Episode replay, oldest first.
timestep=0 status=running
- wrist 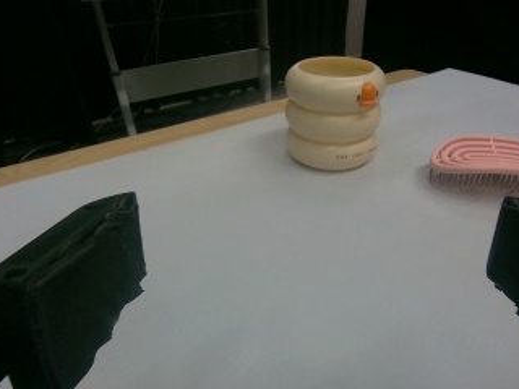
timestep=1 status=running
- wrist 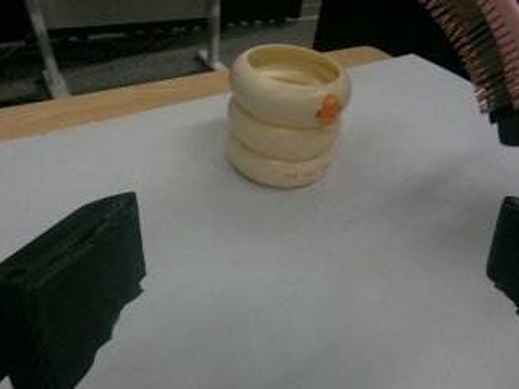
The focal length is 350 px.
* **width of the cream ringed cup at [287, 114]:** 9 cm
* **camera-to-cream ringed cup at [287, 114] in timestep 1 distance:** 27 cm
